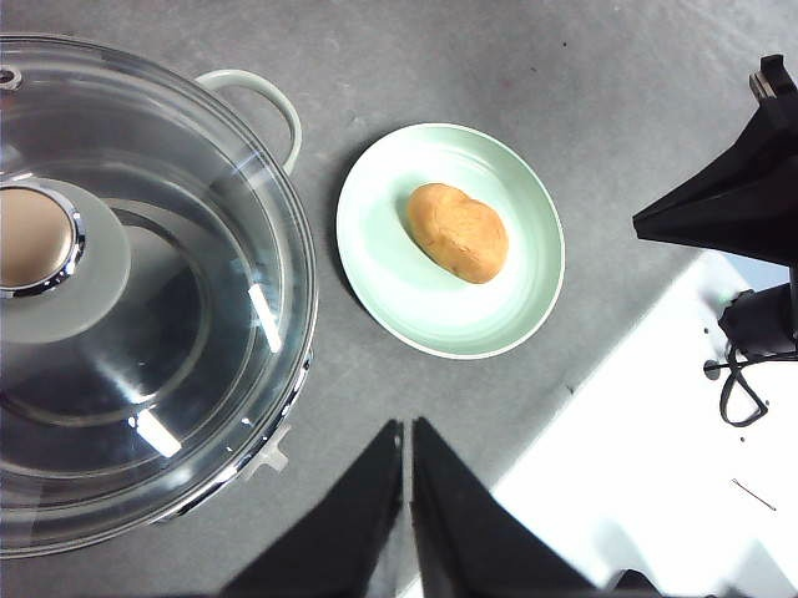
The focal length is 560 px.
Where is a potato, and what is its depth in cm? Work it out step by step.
Pixel: (456, 231)
Opposite edges: (406, 203), (506, 260)
Apparent size = sqrt((506 - 406)^2 + (260 - 203)^2) = 115 px
Physical size: about 9.3 cm
Depth = focal length * physical size / apparent size = 560 * 9.3 / 115 = 45.3 cm
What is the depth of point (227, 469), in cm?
27.0
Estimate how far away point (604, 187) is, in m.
0.563
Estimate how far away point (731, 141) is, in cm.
63.5
